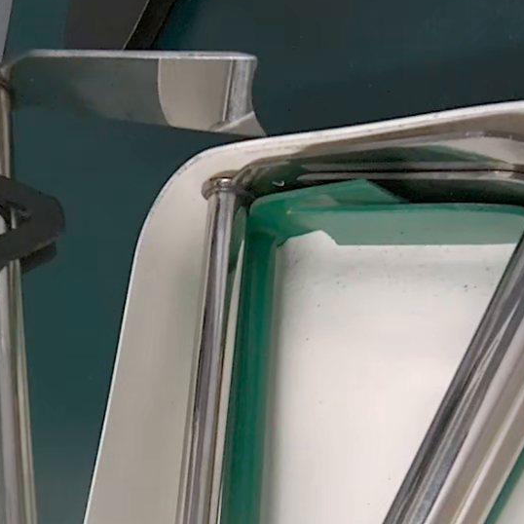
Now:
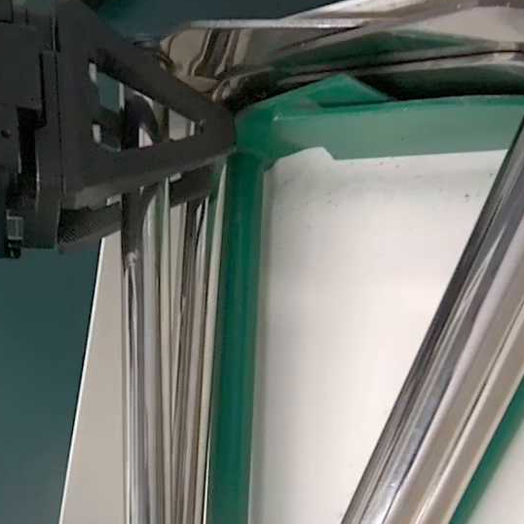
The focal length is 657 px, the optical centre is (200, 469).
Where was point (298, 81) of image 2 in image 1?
[317, 178]
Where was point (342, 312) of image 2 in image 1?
[348, 384]
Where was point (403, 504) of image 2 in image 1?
out of view
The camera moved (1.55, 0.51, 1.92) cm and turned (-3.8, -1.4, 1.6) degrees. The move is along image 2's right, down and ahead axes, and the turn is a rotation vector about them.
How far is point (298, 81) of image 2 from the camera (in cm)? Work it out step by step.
Same point in image 1: (317, 178)
Lens distortion: small, but non-square pixels can throw off triangulation
Depth ≈ 26.1 cm
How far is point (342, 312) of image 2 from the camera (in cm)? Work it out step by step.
Same point in image 1: (348, 384)
Lens distortion: small, but non-square pixels can throw off triangulation
Depth ≈ 32.0 cm
